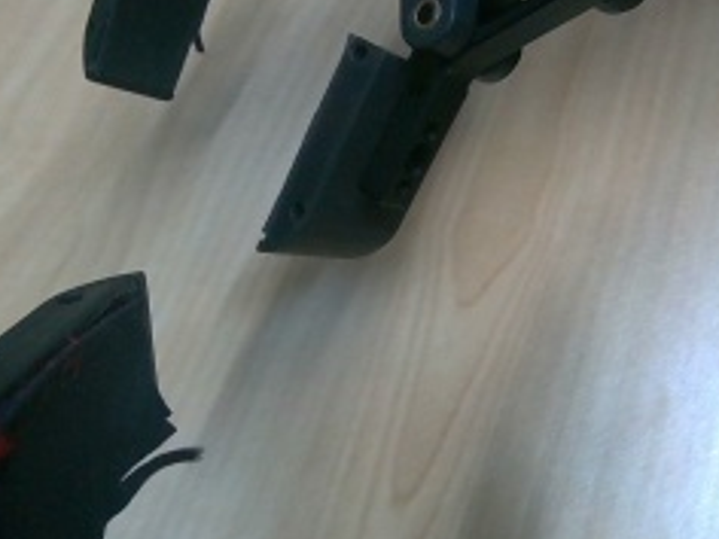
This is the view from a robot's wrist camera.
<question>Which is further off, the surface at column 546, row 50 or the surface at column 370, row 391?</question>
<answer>surface at column 546, row 50</answer>
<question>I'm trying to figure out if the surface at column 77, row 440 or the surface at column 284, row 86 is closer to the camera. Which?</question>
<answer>surface at column 77, row 440</answer>
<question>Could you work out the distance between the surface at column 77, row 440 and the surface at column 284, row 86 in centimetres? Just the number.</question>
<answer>18.6</answer>
